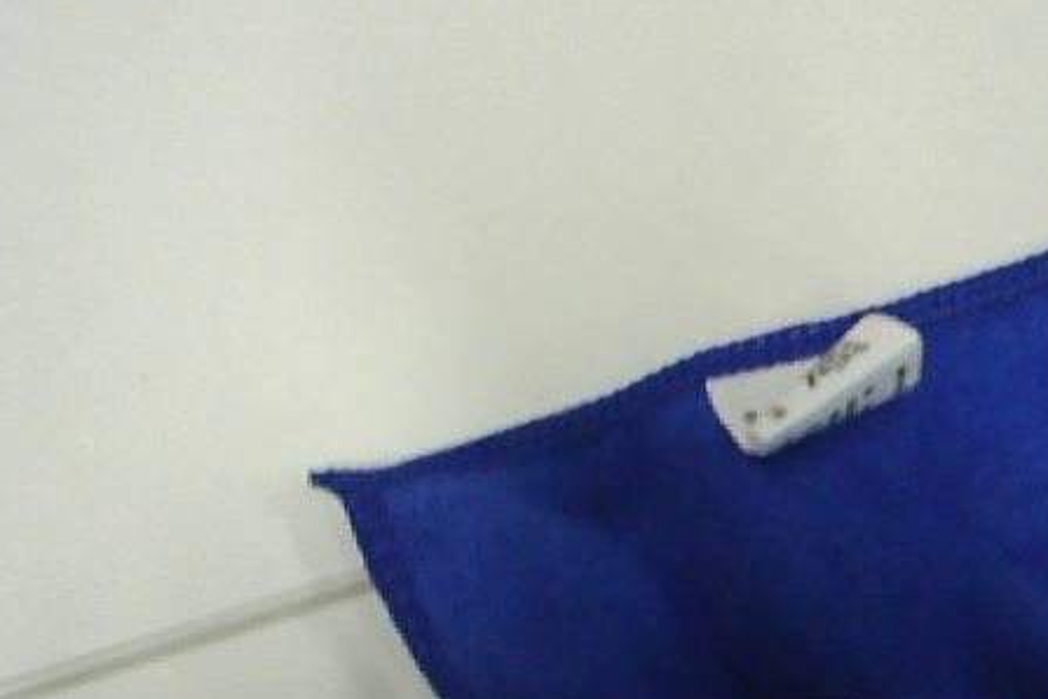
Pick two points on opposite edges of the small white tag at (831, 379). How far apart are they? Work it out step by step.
True size: about 3.3 cm
Edge pixels: (722, 425), (921, 342)
Size in pixels = sqrt((921 - 722)^2 + (425 - 342)^2) = 216 px
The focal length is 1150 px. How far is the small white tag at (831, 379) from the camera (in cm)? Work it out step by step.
Depth = focal length * true size / size in pixels = 1150 * 3.3 / 216 = 17.6 cm
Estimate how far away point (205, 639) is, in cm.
17.4
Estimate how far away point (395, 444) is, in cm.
18.7
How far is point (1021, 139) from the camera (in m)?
0.207
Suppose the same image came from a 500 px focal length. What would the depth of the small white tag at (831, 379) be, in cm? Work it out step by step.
Depth = focal length * true size / size in pixels = 500 * 3.3 / 216 = 7.6 cm
